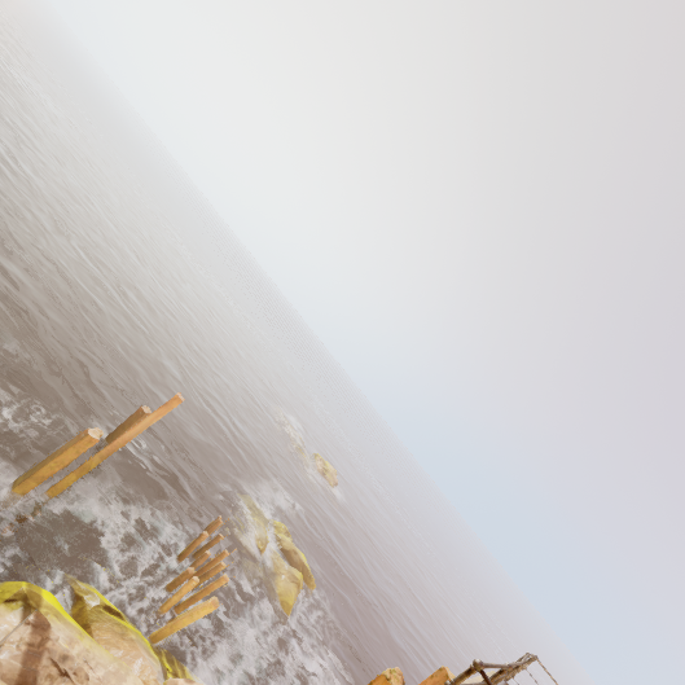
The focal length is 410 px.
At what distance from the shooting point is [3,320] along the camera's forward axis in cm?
1813

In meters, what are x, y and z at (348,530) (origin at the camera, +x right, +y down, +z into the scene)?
(0.54, 20.28, 43.38)

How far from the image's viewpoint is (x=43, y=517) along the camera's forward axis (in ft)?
41.8

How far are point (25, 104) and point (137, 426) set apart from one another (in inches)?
2400

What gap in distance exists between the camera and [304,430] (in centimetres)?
6102

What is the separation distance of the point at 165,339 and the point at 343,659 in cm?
2711

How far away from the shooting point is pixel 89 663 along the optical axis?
887cm

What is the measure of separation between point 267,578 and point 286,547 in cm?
325

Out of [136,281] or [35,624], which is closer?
[35,624]

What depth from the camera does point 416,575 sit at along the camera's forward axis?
57.3 m

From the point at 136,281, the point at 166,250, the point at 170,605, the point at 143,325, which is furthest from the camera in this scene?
the point at 166,250

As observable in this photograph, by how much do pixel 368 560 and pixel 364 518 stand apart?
12.3 m

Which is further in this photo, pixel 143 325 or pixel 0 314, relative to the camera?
pixel 143 325

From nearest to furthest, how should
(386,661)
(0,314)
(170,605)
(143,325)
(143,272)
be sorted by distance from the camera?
(170,605) < (0,314) < (386,661) < (143,325) < (143,272)

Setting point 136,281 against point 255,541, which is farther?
point 136,281

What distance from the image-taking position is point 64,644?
28.7 feet

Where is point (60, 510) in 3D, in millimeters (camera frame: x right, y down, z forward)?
(-9707, 5786, 13469)

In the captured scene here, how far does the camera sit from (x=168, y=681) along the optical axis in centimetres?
1019

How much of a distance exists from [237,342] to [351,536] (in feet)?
112

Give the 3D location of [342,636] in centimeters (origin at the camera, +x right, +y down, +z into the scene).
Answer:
(-8, 1845, 2482)

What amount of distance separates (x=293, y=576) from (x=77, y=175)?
5175cm

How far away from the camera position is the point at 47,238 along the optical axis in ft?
94.3

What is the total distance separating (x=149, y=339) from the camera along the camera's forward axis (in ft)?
105
